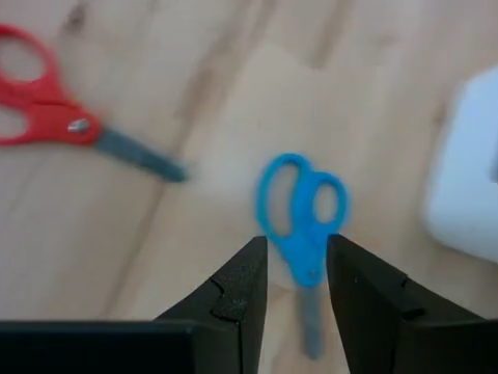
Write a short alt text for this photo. Two pairs of scissors lie on a wooden surface beneath a black gripper.
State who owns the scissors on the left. I can't tell from the photo who owns those scissors.
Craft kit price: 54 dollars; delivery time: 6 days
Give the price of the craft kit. 54 dollars
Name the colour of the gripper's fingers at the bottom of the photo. Black
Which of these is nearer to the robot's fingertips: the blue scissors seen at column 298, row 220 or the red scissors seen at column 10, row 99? Nearer: the blue scissors
